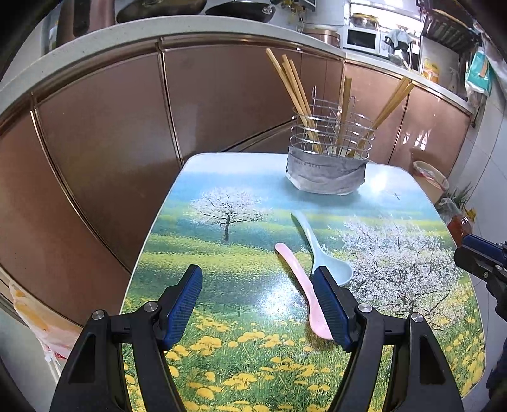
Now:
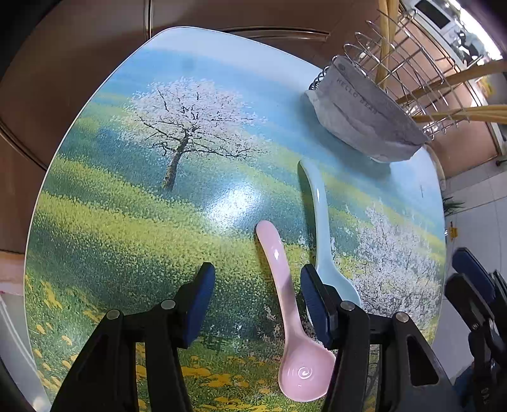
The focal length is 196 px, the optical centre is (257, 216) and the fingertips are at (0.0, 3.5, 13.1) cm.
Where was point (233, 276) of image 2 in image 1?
[268, 272]
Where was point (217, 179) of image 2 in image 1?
[250, 231]
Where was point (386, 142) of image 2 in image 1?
[337, 179]
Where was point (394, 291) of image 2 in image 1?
[393, 265]
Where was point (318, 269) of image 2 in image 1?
[315, 258]
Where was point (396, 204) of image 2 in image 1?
[371, 213]
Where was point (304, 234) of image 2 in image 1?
[304, 246]
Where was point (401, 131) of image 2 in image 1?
[341, 167]
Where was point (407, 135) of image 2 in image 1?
[346, 167]
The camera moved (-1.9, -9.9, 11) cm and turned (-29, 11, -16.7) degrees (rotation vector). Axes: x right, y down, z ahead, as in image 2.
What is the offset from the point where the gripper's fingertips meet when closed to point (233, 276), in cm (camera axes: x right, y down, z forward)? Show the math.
Same point in image 1: (268, 272)
Lens distortion: small
Corrected for the turn = (268, 272) rotated by (29, -11, 16.7) degrees = (228, 167)
Shift in y = 167 - 276 = -109 px
Pixels from centre = 167 - 216 = -49 px
Depth = (focal length * move down - pixels from centre * move ahead) / shift = (196 * (-9.9) - (-49) * 11) / (-109) = (-1940.4 - (-539)) / (-109) = -1401.4 / (-109) = 12.9 cm
Right of the camera ~ -1.6 cm
Down from the camera ~ 4.1 cm
From the fingertips = (right, down, depth) - fingertips = (-1.6, 4.1, 12.9) - (0.0, 3.5, 13.1) = (-1.6, 0.6, -0.2) cm
Between the fingers? yes
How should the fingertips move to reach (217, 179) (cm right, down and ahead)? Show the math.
Same point in image 1: (250, 231)
Lens distortion: small
Corrected for the turn = (250, 231) rotated by (29, -11, 16.7) degrees = (220, 117)
Shift in y = 117 - 179 = -62 px
Pixels from centre = 117 - 216 = -99 px
Depth = (focal length * move down - pixels from centre * move ahead) / shift = (196 * (-9.9) - (-99) * 11) / (-62) = (-1940.4 - (-1089)) / (-62) = -851.4 / (-62) = 13.7 cm
Right of the camera = (x - centre x) * depth / focal length = (217 - 257) * 13.7 / 196 = -2.8 cm
Down from the camera = (y - centre y) * depth / focal length = (179 - 216) * 13.7 / 196 = -2.6 cm
From the fingertips = (right, down, depth) - fingertips = (-2.8, -2.6, 13.7) - (0.0, 3.5, 13.1) = (-2.8, -6.1, 0.6) cm
Between the fingers? no
